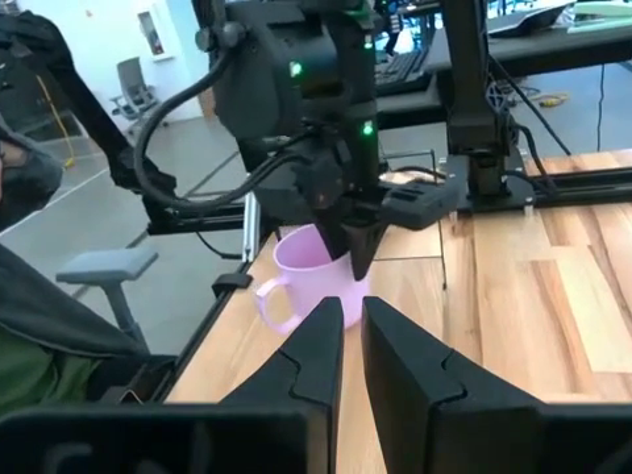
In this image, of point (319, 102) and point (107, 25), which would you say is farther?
point (107, 25)

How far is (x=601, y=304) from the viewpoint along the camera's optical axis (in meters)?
0.451

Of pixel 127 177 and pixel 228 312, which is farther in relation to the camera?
pixel 127 177

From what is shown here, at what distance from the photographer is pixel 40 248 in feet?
10.239

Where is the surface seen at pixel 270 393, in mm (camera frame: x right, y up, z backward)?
(-6, -22, -60)

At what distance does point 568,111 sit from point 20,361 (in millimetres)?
3697

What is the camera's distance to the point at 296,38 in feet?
0.824

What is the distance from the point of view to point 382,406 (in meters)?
0.089

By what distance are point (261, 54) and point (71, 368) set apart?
0.550 metres

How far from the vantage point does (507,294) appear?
1.628 ft

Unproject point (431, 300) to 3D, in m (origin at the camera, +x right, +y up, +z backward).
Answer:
(0.121, -0.067, -0.448)

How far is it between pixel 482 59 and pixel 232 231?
50.1 centimetres

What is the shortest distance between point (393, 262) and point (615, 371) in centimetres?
24.6

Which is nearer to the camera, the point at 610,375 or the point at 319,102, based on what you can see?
the point at 319,102

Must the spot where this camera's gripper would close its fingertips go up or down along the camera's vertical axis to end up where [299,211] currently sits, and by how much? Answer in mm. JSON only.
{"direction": "up", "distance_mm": 38}

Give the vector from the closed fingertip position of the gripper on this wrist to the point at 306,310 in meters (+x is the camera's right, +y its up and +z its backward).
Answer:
(-0.020, -0.053, -0.316)

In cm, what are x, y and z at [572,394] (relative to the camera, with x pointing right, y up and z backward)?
(22.6, -13.9, -37.1)

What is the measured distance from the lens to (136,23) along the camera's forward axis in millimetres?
4885

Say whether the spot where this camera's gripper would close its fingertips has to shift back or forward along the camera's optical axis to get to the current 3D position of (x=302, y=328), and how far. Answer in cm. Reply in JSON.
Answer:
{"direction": "back", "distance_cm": 2.4}

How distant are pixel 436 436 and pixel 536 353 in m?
0.414

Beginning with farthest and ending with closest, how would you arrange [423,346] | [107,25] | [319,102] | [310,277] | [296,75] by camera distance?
[107,25]
[310,277]
[319,102]
[296,75]
[423,346]

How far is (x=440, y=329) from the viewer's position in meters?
0.411

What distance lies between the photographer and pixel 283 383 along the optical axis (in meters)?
0.063

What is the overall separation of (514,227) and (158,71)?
537.6 cm

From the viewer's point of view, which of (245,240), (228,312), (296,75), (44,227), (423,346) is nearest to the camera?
(423,346)

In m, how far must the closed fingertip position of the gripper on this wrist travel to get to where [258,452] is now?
0.075

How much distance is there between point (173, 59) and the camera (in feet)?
16.524
